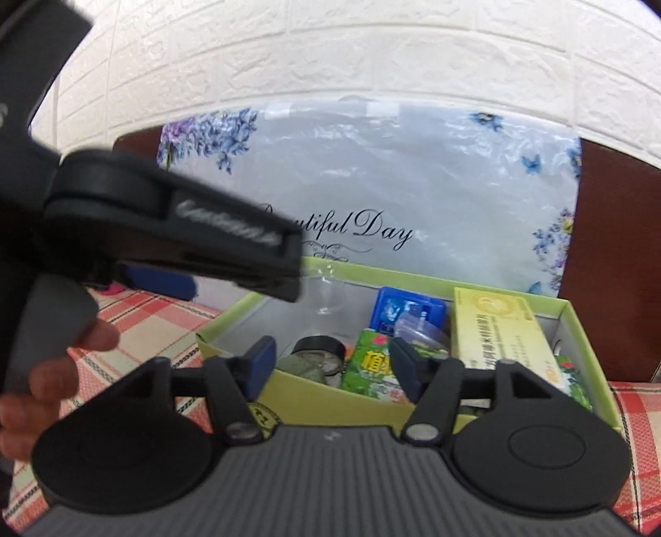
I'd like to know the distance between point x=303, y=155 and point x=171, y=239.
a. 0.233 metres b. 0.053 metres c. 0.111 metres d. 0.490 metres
a. 0.233 metres

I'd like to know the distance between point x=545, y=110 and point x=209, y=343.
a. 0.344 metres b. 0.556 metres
a. 0.344 metres

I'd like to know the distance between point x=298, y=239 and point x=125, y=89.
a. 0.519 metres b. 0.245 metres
a. 0.519 metres

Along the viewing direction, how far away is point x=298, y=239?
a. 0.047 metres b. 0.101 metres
b. 0.101 metres

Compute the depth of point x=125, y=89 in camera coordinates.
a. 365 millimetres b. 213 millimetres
a. 365 millimetres

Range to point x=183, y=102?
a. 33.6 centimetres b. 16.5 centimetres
a. 33.6 centimetres

